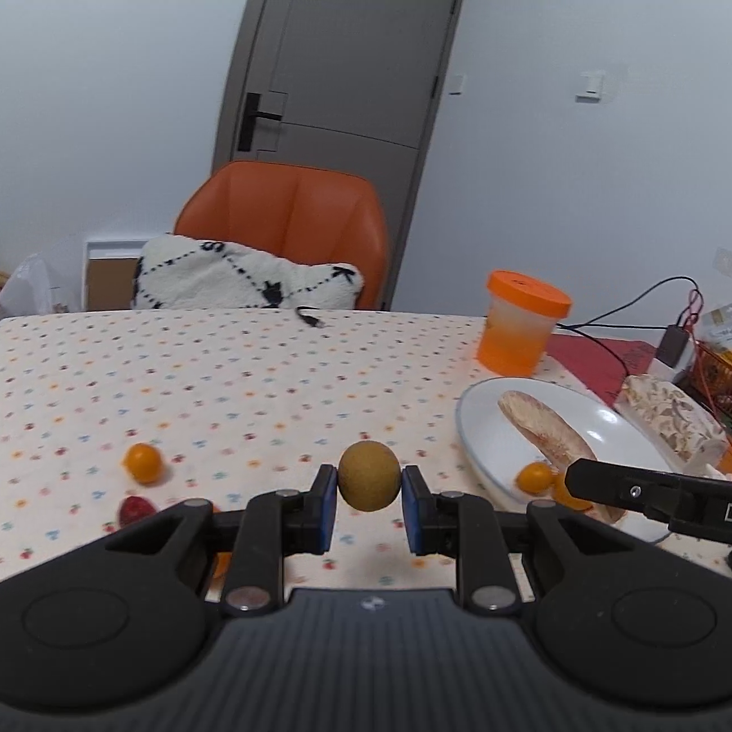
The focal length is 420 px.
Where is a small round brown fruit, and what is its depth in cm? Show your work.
Pixel: (367, 468)
Opposite edges: (369, 441), (369, 511)
Size in the image = 511 - 441 = 70 px
True size: about 2.6 cm
Depth = focal length * true size / size in the image = 420 * 2.6 / 70 = 15.6 cm
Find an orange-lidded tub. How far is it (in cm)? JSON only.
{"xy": [527, 308], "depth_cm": 42.8}
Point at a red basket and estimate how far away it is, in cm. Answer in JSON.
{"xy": [718, 374], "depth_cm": 58.9}
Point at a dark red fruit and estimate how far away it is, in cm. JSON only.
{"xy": [133, 509], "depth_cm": 19.3}
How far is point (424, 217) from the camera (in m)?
1.715
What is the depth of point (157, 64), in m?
1.069
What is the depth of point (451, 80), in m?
1.448
